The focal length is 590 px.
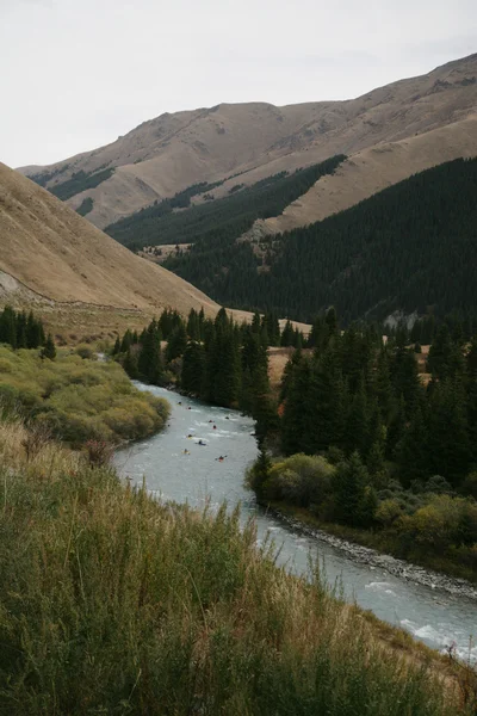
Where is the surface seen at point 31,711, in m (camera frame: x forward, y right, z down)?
(4.78, -1.68, 2.88)

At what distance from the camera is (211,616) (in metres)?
5.87

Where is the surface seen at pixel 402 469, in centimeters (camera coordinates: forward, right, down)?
(4281, 1197, 814)

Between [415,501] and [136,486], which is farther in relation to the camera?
[415,501]

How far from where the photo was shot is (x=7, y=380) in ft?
165

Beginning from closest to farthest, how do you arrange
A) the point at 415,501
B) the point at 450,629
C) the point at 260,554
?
the point at 260,554
the point at 450,629
the point at 415,501

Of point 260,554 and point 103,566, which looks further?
point 260,554

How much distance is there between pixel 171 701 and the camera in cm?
500

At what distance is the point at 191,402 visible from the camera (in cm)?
7469

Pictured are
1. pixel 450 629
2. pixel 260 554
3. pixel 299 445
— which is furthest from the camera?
pixel 299 445

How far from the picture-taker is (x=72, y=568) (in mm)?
6453

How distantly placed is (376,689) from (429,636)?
21.4 m

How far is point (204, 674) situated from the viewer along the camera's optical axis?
17.6 feet

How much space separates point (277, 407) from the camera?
58750 mm

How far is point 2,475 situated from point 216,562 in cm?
379

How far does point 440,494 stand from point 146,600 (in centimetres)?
3516

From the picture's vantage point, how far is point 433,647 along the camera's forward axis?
73.6 feet

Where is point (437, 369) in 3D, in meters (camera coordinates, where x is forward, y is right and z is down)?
(68.31, 23.12, 1.32)

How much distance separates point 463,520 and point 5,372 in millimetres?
41285

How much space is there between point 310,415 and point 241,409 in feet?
82.6

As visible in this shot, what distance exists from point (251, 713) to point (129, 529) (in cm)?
271

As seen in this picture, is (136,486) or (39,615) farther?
(136,486)

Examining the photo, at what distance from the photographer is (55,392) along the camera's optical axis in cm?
5328
